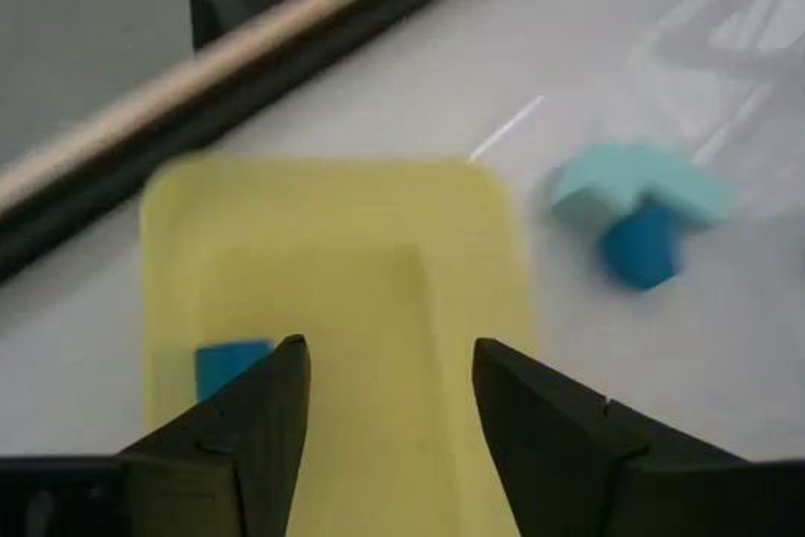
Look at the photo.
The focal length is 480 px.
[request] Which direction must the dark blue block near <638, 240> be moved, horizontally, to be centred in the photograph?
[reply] left
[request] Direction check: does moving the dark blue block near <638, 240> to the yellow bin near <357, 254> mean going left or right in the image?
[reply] left
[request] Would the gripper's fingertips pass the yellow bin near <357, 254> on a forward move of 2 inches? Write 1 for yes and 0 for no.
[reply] 0
